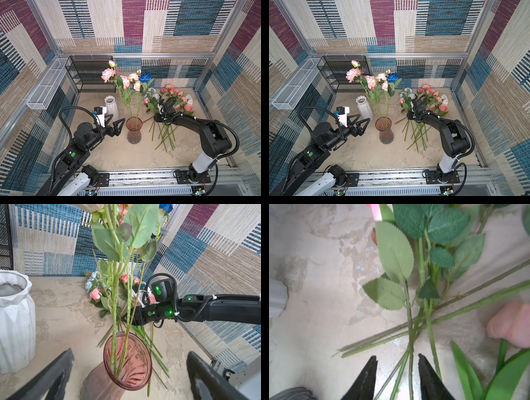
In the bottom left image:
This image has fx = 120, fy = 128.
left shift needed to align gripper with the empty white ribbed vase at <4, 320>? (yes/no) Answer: Yes
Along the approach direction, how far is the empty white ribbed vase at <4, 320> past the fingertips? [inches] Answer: 3.8 inches
